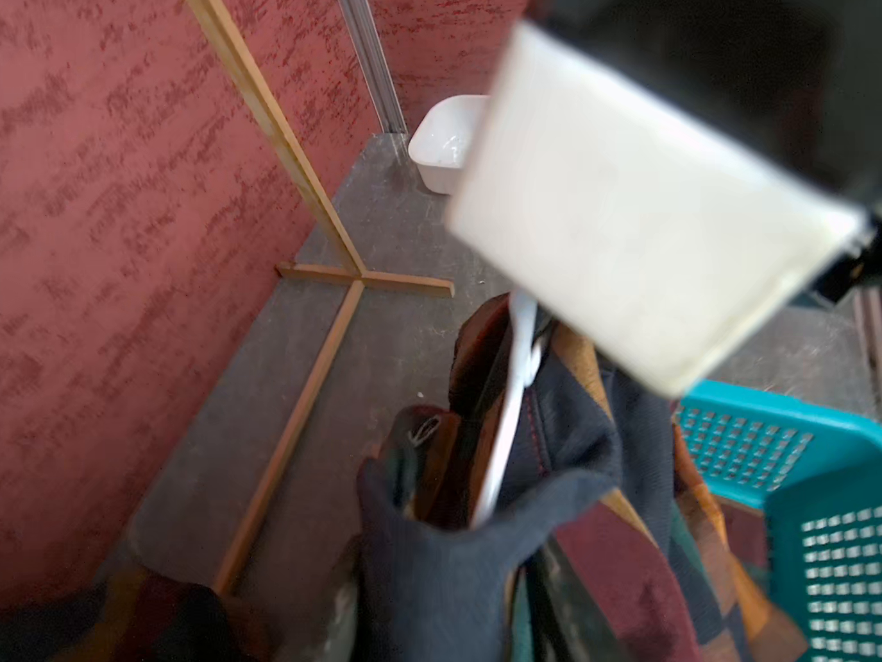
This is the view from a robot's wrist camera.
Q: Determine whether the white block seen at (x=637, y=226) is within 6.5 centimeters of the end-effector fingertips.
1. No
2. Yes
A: 1. No
